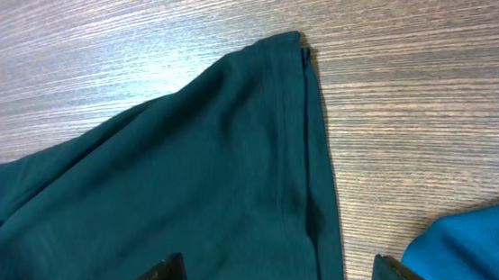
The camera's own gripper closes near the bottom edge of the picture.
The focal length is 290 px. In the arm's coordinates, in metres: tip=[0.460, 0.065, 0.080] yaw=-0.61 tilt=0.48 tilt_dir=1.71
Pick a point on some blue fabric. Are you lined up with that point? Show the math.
Blue fabric: pixel (493, 253)
Going straight down, the gripper lands at: (334, 207)
Gap right in the image ≈ 0.082 m
Gap up in the image ≈ -0.014 m
Image right, in the arm's axes = (cos(yaw), sin(yaw)) = (cos(-0.61), sin(-0.61)) = (0.820, -0.573)
Image up, in the arm's axes = (-sin(yaw), cos(yaw)) = (0.573, 0.820)
Move = gap right × image right + gap up × image up = 0.082 × (0.820, -0.573) + (-0.014) × (0.573, 0.820) = (0.059, -0.058) m
New position = tip + move = (0.460, 0.065) + (0.059, -0.058) = (0.519, 0.007) m
Distance to move = √(0.059² + (-0.058)²) = 0.083 m
Lined up (within 0.02 m)? 0.083 ≥ 0.02, so no
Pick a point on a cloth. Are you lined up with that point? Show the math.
Cloth: pixel (195, 178)
Going straight down, the gripper lands at: (334, 207)
Gap right in the image ≈ -0.103 m
Gap up in the image ≈ 0.012 m
Image right, in the arm's axes = (cos(yaw), sin(yaw)) = (cos(-0.61), sin(-0.61)) = (0.820, -0.573)
Image up, in the arm's axes = (-sin(yaw), cos(yaw)) = (0.573, 0.820)
Move = gap right × image right + gap up × image up = -0.103 × (0.820, -0.573) + 0.012 × (0.573, 0.820) = (-0.078, 0.069) m
New position = tip + move = (0.460, 0.065) + (-0.078, 0.069) = (0.382, 0.134) m
Distance to move = √((-0.078)² + 0.069²) = 0.104 m
Lined up (within 0.02 m)? 0.104 ≥ 0.02, so no
